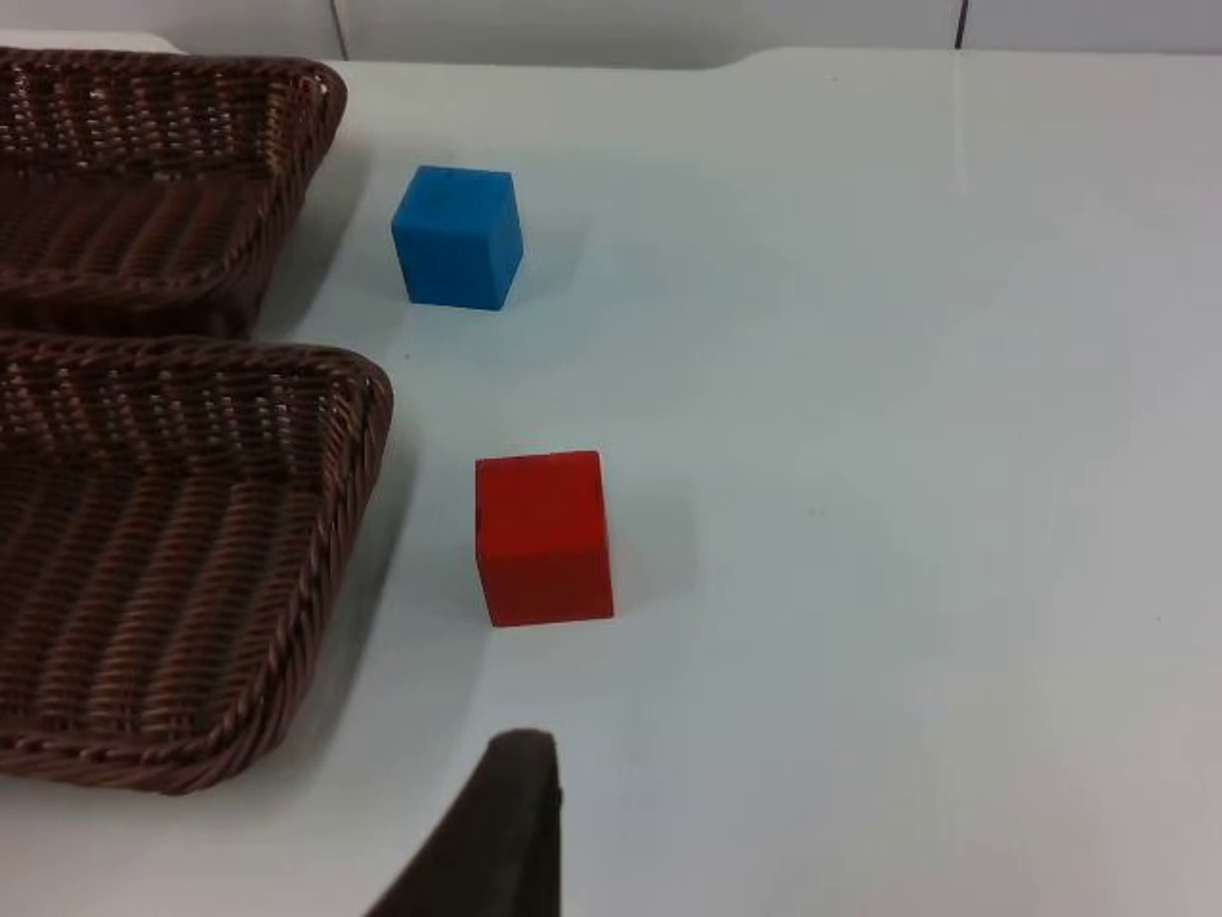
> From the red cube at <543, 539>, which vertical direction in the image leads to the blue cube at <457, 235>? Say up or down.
up
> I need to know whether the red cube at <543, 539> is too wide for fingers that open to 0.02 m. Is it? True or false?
True
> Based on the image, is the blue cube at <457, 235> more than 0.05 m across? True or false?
True
